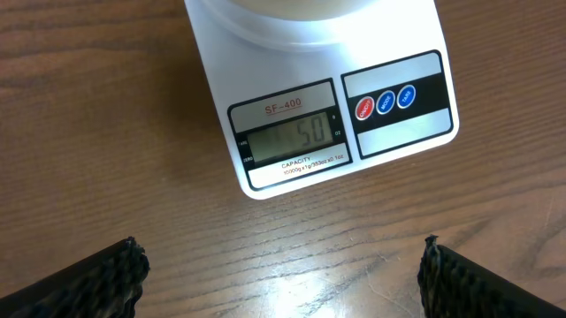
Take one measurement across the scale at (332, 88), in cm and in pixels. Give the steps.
Real size ~ 14.8 cm
Edges: (215, 102), (443, 38)
Size in the image = sqrt((443 - 215)**2 + (102 - 38)**2) = 237 px
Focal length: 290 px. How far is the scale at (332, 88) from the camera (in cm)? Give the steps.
Distance from the camera = focal length * real size / size in the image = 290 * 14.8 / 237 = 18.1 cm
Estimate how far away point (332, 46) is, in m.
0.174
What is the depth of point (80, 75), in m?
0.183
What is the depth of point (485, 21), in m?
0.207
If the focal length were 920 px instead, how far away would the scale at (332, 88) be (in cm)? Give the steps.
Distance from the camera = focal length * real size / size in the image = 920 * 14.8 / 237 = 57.5 cm
